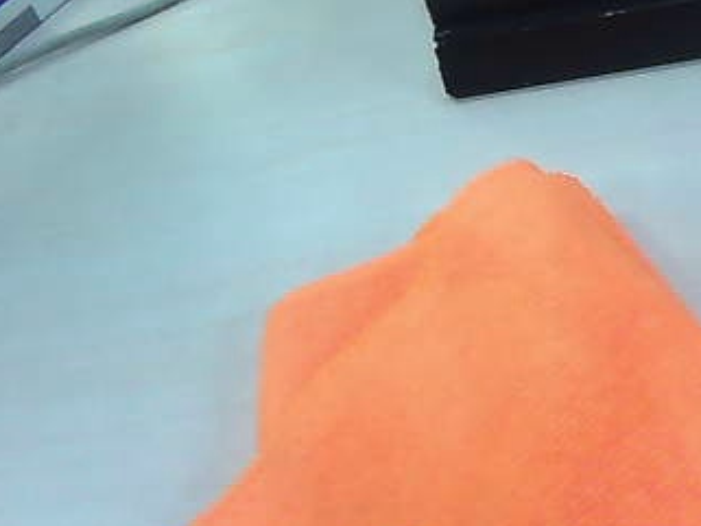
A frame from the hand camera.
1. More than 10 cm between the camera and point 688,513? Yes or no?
yes
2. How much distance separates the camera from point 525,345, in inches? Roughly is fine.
10 in
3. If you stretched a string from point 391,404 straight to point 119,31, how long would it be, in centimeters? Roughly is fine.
35 cm
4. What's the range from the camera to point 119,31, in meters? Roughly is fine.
0.54 m
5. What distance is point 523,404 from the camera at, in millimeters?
238 mm
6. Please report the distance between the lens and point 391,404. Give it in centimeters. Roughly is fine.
27 cm
